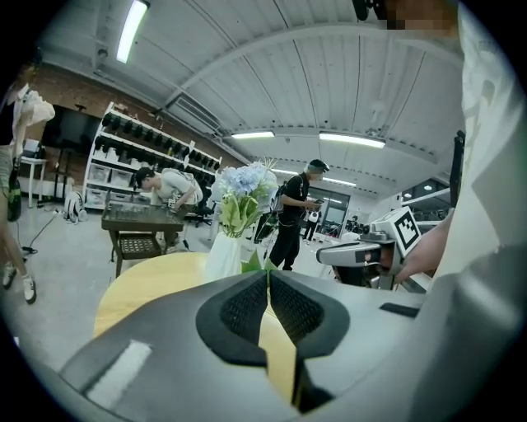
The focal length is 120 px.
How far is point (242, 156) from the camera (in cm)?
443.3
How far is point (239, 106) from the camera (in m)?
2.250
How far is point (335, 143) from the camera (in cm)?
260.3
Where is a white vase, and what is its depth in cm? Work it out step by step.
Location: (222, 254)
Edges: (207, 256), (240, 256)
Span in pixels = 240 - 207 = 33 px
Real span ≈ 6.1 cm
Distance from the camera = focal length · real span / span in pixels = 120 · 6.1 / 33 = 22.2 cm
